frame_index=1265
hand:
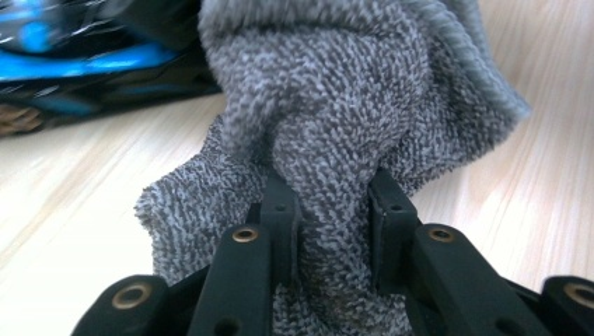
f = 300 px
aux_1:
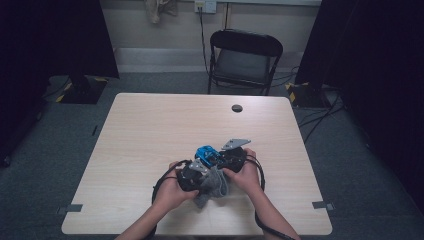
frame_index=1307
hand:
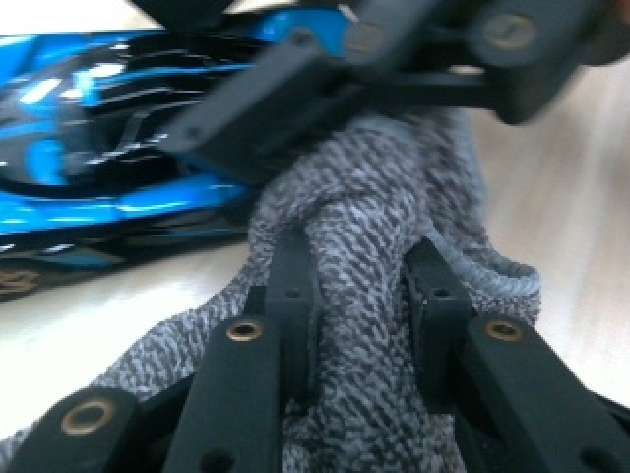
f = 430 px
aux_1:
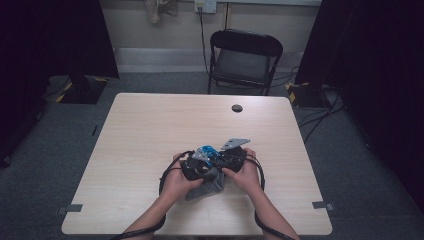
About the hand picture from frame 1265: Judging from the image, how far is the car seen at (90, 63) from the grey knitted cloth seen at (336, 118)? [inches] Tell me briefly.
Straight line: 3.5 in.
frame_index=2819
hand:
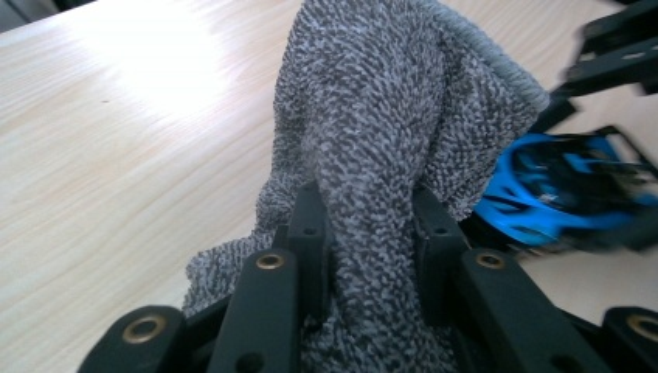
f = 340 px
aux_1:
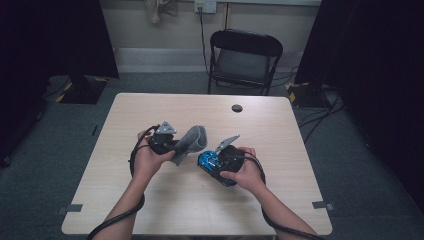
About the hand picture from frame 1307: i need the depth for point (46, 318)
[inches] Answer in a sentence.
That's 4.2 in.
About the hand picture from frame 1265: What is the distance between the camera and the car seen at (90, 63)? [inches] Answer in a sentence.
It's 4.1 in away.
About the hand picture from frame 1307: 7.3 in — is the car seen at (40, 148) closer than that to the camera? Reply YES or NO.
YES.
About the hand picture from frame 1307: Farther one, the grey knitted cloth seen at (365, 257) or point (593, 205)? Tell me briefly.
point (593, 205)
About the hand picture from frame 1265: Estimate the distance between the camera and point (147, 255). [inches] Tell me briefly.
Roughly 4.2 in.
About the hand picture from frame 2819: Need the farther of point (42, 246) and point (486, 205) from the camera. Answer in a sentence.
The farther one is point (42, 246).
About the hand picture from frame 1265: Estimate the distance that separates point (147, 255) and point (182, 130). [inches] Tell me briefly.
2.0 in
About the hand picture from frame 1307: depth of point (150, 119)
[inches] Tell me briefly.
Maybe 3.9 in.
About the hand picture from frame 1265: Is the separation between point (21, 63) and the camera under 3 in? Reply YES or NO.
NO.
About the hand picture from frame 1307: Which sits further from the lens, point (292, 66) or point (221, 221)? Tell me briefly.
Probably point (221, 221).
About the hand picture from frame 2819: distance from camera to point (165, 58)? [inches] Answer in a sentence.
It's about 10.9 in away.
